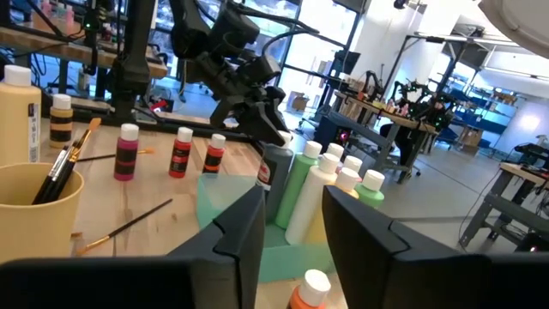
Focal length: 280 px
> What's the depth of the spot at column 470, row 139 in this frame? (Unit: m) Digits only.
5.19
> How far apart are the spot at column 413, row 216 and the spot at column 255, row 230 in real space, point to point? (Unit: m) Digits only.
3.12
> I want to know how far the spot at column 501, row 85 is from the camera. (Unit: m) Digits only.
5.01
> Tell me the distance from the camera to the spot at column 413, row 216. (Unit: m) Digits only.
2.78
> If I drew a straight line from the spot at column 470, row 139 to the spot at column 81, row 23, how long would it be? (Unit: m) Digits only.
6.04
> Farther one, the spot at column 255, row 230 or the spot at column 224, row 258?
spot at column 255, row 230
